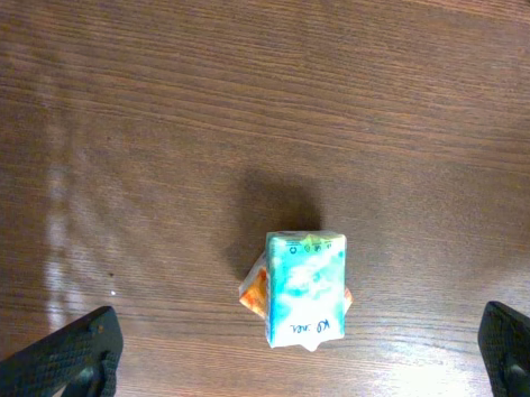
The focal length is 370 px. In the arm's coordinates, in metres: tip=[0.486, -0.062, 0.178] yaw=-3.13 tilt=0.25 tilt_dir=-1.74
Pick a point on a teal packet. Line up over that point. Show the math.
Teal packet: pixel (305, 252)
Spot straight below the gripper: (290, 190)
Gap right in the image ~ 0.010 m
Gap up in the image ~ -0.032 m
Image right, in the arm's axes = (cos(yaw), sin(yaw)) = (cos(-3.13), sin(-3.13)) = (-1.000, -0.012)
Image up, in the arm's axes = (-sin(yaw), cos(yaw)) = (0.012, -1.000)
Move = gap right * image right + gap up * image up = 0.010 * (-1.000, -0.012) + (-0.032) * (0.012, -1.000) = (-0.010, 0.032) m
Target = tip + move = (0.486, -0.062) + (-0.010, 0.032) = (0.476, -0.030) m
Length of the move = sqrt((-0.010)**2 + 0.032**2) = 0.034 m
Lined up to begin with (within 0.02 m)? 0.034 >= 0.02, so no
